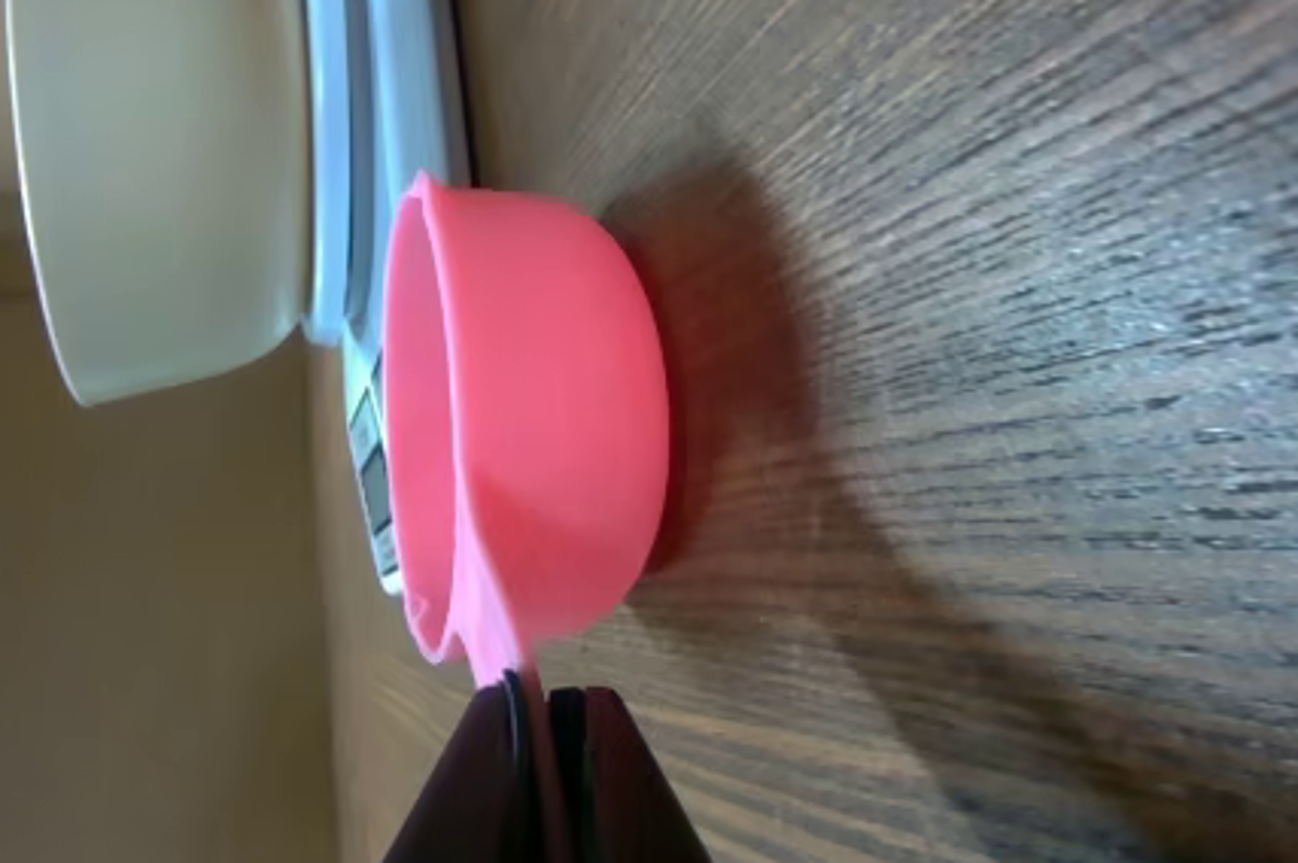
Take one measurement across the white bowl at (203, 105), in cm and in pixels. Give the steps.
Real size ~ 6.6 cm
Endpoints: (16, 118), (304, 99)
Size in pixels = sqrt((304 - 16)**2 + (118 - 99)**2) = 289 px
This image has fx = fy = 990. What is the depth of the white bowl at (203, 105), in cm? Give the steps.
Depth = focal length * real size / size in pixels = 990 * 6.6 / 289 = 22.6 cm
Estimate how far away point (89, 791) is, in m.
0.926
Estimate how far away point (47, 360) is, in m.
1.005
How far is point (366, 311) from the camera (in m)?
0.287
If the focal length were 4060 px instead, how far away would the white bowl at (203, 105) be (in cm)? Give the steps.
Depth = focal length * real size / size in pixels = 4060 * 6.6 / 289 = 92.7 cm
